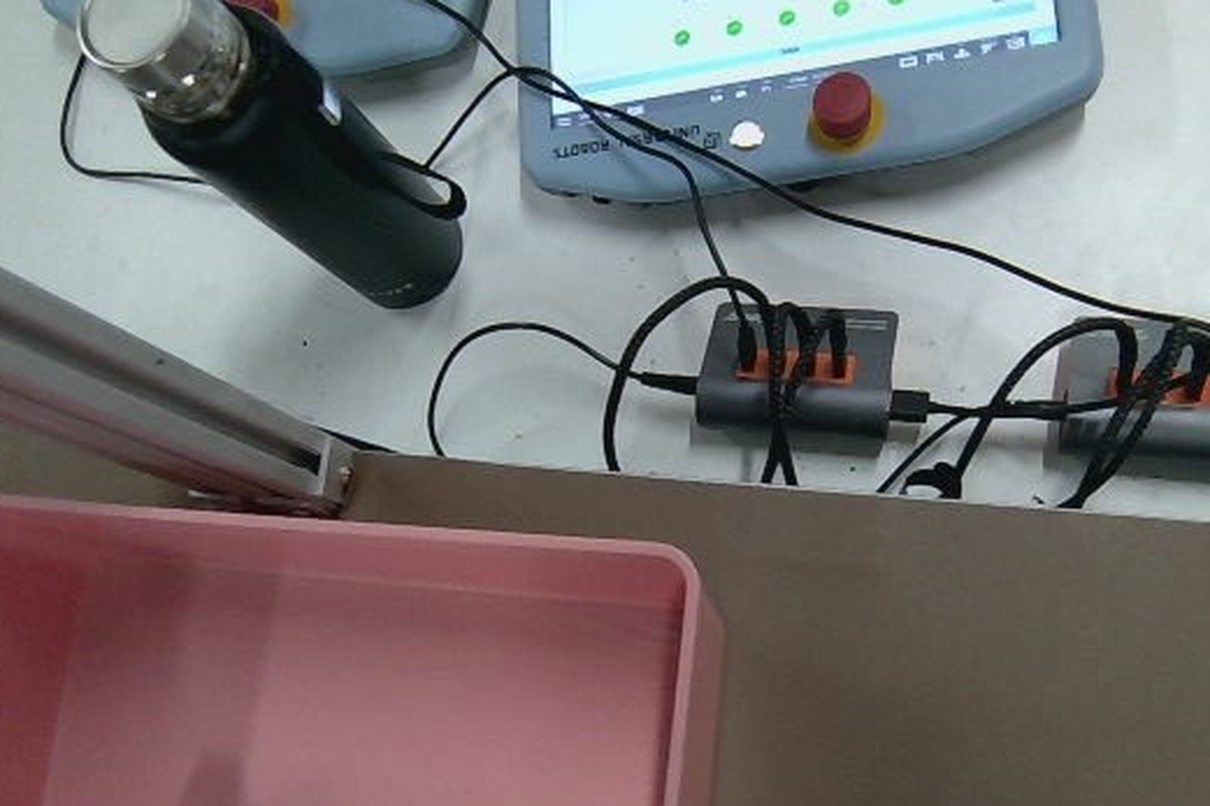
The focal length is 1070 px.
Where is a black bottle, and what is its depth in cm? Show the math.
Location: (238, 105)
Endpoints: (223, 189), (322, 78)
Size in pixels = √((322 − 223)² + (189 − 78)²) = 149 px
Physical size ≈ 6.6 cm
Depth = focal length × physical size / size in pixels = 1070 × 6.6 / 149 = 47.4 cm
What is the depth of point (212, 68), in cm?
41.5
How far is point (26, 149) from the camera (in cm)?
69.6
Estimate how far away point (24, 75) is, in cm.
70.7
